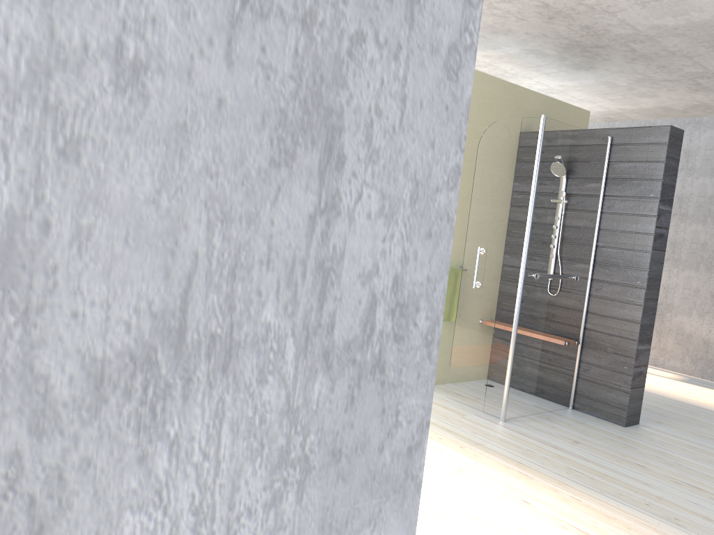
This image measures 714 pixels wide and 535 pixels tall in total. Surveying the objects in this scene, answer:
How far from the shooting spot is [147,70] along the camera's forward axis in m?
0.19

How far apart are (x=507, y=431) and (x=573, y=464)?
544 mm

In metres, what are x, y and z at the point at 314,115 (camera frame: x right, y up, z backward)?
(-0.02, 0.06, -0.23)

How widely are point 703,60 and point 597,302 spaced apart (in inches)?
80.7

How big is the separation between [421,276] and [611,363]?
4.66m

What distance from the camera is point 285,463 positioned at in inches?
9.7

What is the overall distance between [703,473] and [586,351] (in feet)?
3.97

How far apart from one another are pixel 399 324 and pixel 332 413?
0.16ft

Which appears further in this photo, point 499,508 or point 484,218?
point 484,218

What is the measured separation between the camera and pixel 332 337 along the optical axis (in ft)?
0.83

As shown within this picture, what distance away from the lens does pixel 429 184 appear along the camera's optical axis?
10.9 inches

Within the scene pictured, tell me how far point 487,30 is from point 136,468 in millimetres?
4901

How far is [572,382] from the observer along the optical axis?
4.68m

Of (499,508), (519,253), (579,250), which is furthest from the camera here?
(579,250)

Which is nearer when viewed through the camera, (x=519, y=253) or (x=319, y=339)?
(x=319, y=339)

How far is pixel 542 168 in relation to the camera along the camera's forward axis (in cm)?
411

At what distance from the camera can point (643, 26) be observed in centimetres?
417

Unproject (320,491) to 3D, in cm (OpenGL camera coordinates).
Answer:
(-2, -9, -26)

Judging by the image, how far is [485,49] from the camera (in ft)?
16.7

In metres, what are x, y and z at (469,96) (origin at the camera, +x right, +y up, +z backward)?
(0.05, 0.08, -0.28)

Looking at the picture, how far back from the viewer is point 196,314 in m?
0.22

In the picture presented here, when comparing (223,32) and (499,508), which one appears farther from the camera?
(499,508)

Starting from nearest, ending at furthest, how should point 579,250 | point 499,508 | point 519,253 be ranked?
1. point 499,508
2. point 519,253
3. point 579,250
